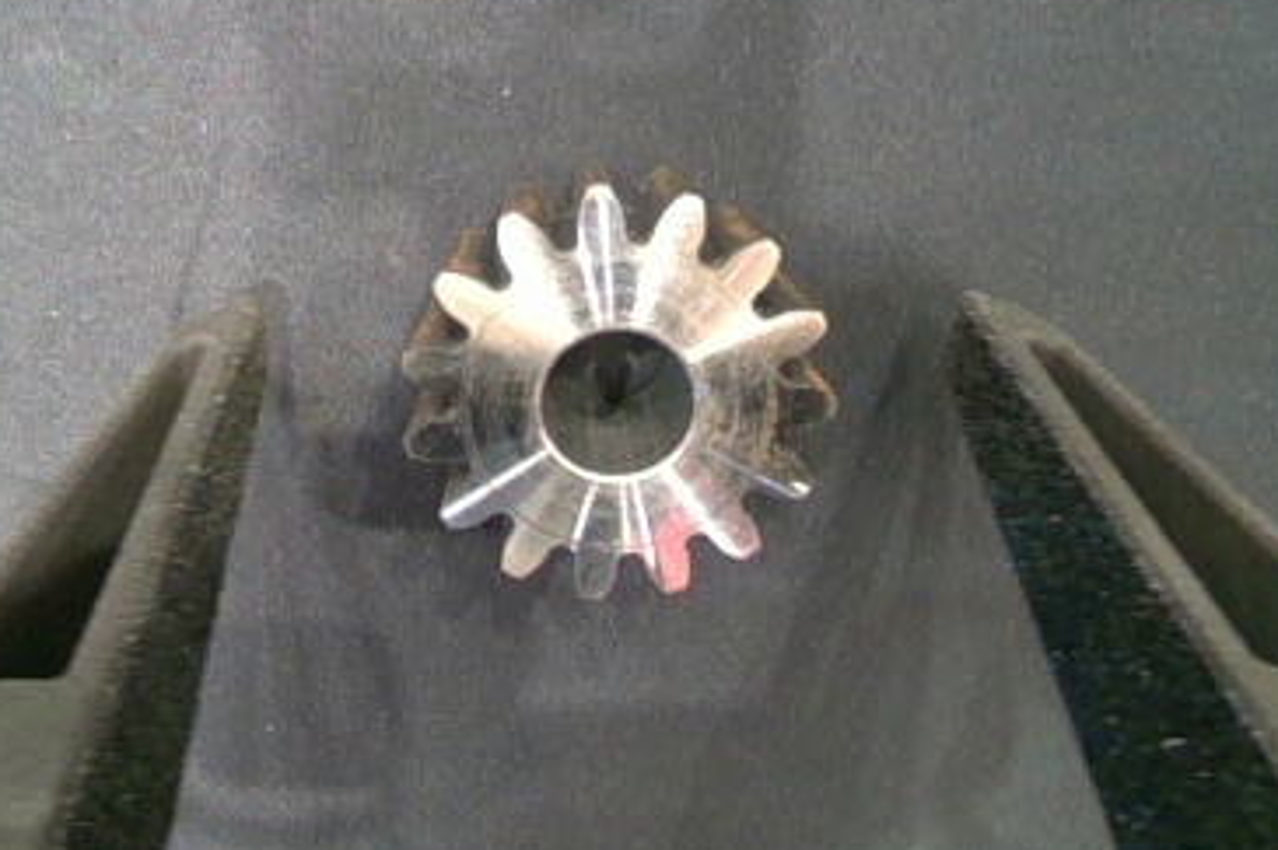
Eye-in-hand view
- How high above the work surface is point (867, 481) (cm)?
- Approximately 0.0 centimetres
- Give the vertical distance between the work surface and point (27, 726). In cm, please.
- Approximately 7.0 centimetres
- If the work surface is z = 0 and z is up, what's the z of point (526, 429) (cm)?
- Approximately 2.5 centimetres
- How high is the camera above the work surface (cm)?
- Approximately 13.0 centimetres
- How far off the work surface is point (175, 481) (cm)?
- Approximately 4.7 centimetres
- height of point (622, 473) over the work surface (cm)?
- Approximately 2.4 centimetres
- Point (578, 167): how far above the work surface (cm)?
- Approximately 0.0 centimetres
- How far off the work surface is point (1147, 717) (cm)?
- Approximately 5.6 centimetres
